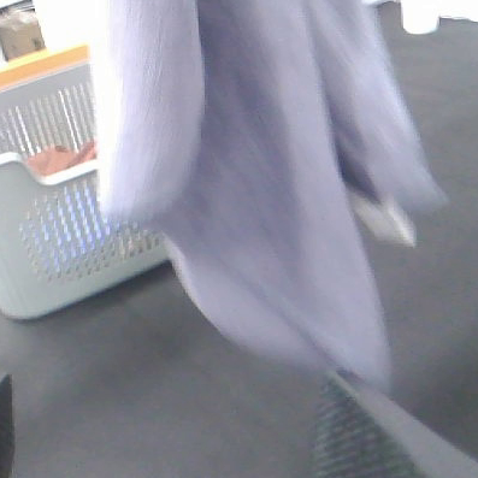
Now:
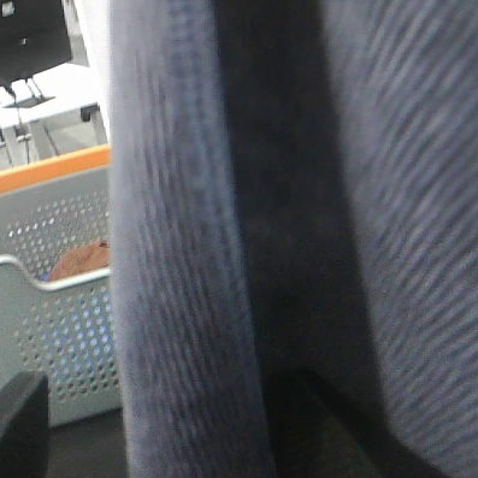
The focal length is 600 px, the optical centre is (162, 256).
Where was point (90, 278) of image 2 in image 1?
[84, 171]
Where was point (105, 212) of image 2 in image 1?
[55, 118]
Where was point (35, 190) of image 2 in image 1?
out of view
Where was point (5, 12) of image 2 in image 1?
out of view
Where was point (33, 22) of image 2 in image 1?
out of view
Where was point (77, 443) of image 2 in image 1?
[81, 319]
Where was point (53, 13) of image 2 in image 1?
out of view
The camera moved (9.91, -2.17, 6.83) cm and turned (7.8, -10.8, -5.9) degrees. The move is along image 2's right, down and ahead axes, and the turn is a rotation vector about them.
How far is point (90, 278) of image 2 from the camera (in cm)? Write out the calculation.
Same point in image 1: (84, 171)
Lens distortion: small
Without the rotation = (84, 171) rotated by (-7.8, 10.8, 5.9) degrees = (203, 252)
Shift in x = 203 − 90 = 113 px
Pixels from centre = 203 − 162 = 41 px
Depth = (focal length × move right − pixels from centre × move ahead) ÷ shift = (600 × 9.91 − 41 × 6.83) ÷ 113 = (5946 − 280.03) ÷ 113 = 5665.97 ÷ 113 = 50.1 cm
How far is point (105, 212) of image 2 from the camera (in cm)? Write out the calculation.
Same point in image 1: (55, 118)
Lens distortion: small
Without the rotation = (55, 118) rotated by (-7.8, 10.8, 5.9) degrees = (180, 199)
Shift in x = 180 − 105 = 75 px
Pixels from centre = 180 − 162 = 18 px
Depth = (focal length × move right − pixels from centre × move ahead) ÷ shift = (600 × 9.91 − 18 × 6.83) ÷ 75 = (5946 − 122.94) ÷ 75 = 5823.06 ÷ 75 = 77.6 cm
